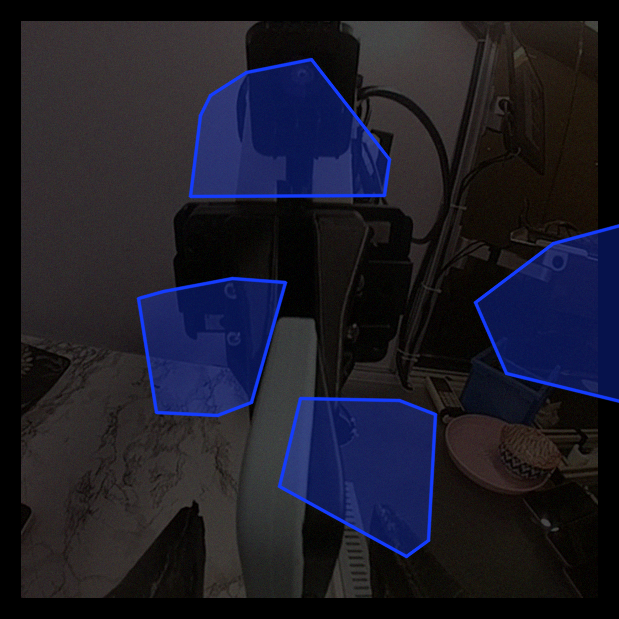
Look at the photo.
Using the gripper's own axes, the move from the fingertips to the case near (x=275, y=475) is 2 millimeters left, 31 millimeters up and 11 millimeters back.
